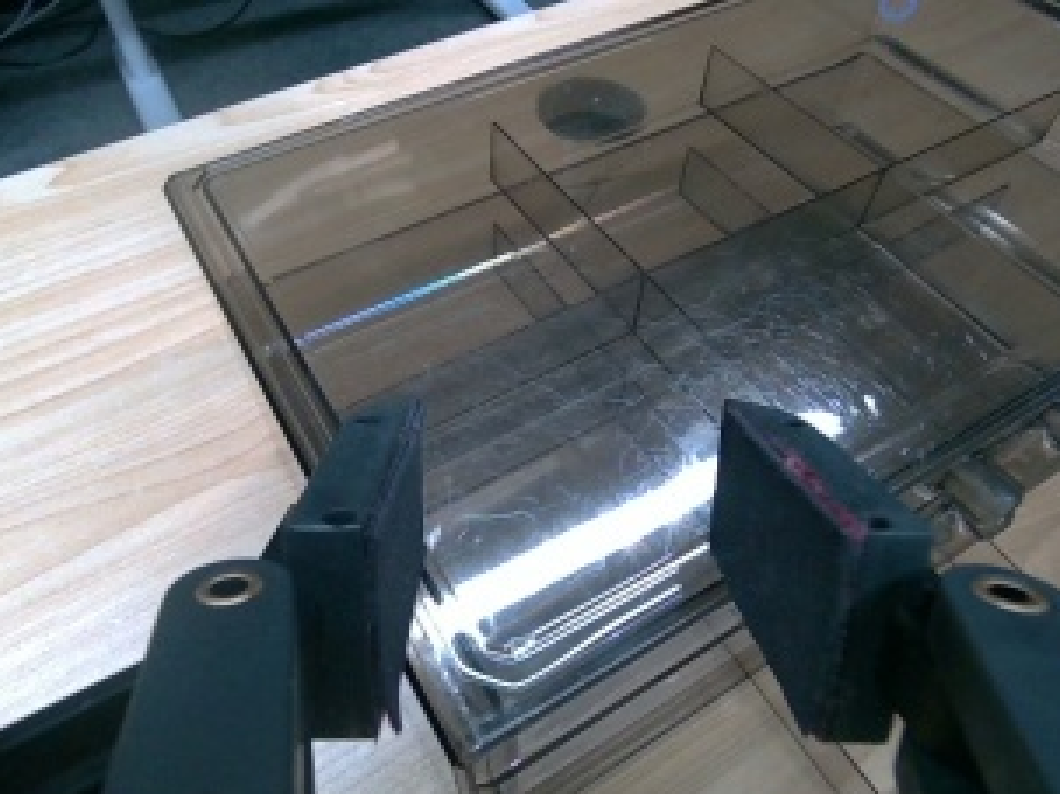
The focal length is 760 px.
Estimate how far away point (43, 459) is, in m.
0.237
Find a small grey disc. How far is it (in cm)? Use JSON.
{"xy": [592, 110], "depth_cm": 20.6}
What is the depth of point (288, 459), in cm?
23.8
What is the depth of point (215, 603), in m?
0.066
